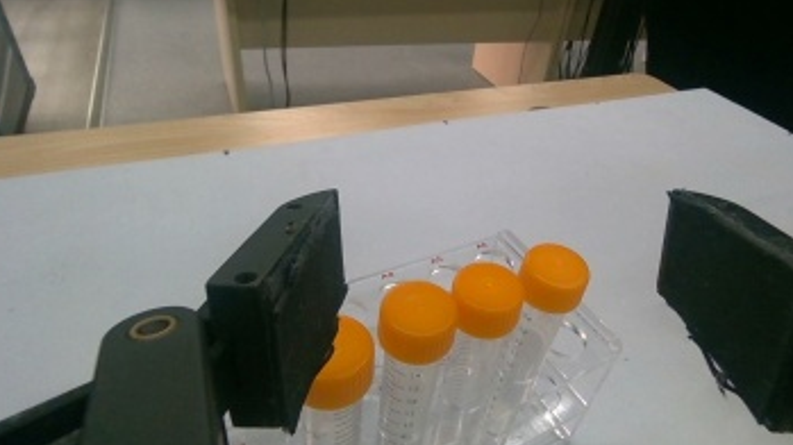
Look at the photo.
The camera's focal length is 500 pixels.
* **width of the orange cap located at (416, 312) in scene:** 1.9 cm
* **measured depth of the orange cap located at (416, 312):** 12.9 cm
